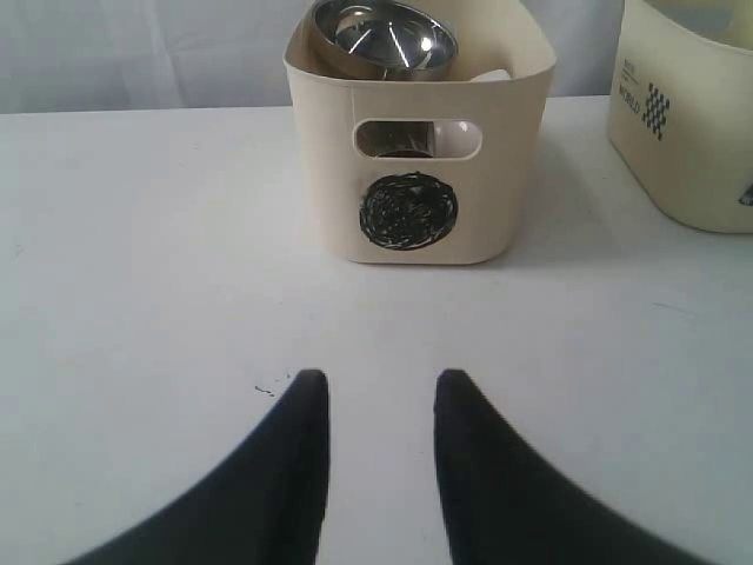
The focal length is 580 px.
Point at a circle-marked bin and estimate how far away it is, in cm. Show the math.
Position in the image: (438, 211)
Endpoints: (299, 131), (537, 131)
Size in the image = 537 - 299 = 238 px
Actual size ≈ 15.3 cm
Distance = focal length * actual size / size in the image = 580 * 15.3 / 238 = 37.3 cm
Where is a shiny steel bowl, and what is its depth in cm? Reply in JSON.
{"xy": [370, 40], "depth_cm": 48.2}
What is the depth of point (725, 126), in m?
0.416
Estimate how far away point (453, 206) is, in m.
0.387
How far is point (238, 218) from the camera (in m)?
0.491
